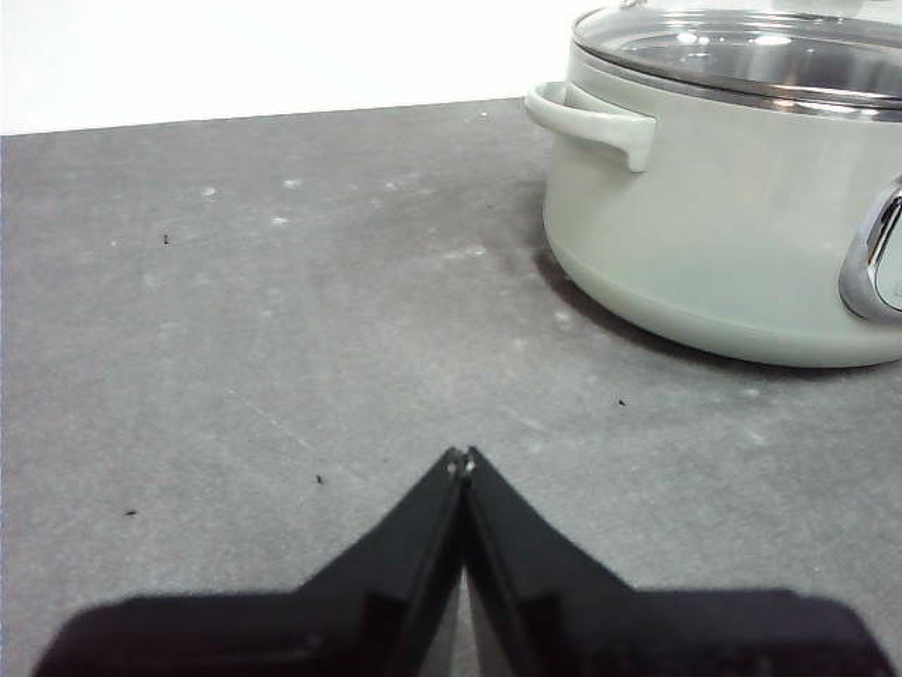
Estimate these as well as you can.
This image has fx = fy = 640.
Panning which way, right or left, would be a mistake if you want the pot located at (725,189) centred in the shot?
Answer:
left
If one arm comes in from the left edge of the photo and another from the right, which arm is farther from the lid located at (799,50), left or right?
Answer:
left
